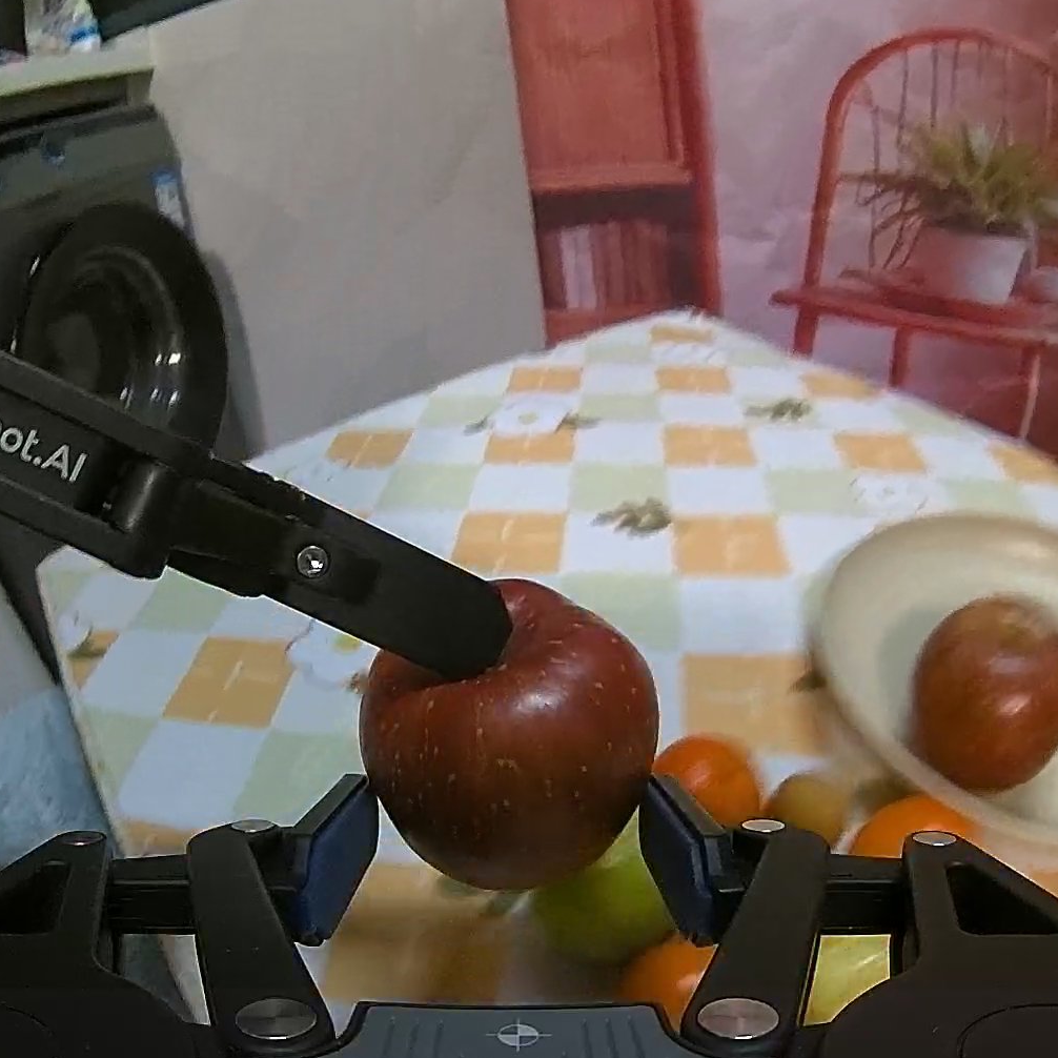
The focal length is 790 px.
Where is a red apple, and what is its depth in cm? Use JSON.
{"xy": [506, 773], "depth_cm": 12.4}
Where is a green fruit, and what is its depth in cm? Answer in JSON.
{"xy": [606, 911], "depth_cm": 19.3}
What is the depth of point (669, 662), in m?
0.315
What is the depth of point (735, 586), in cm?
35.0
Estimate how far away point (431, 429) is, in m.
0.517
